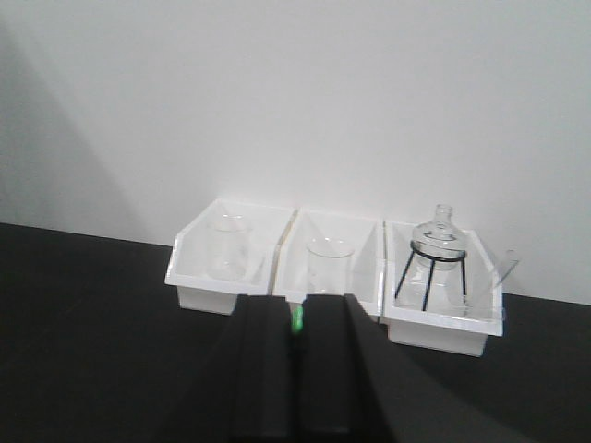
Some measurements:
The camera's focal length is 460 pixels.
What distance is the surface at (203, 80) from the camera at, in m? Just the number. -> 0.796
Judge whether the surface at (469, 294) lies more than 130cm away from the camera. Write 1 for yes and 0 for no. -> 0
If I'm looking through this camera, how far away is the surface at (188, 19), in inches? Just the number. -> 30.2
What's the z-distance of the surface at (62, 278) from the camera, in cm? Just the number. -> 76.8
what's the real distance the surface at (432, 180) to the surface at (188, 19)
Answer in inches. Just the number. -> 19.4
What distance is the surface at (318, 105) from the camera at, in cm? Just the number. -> 77.7
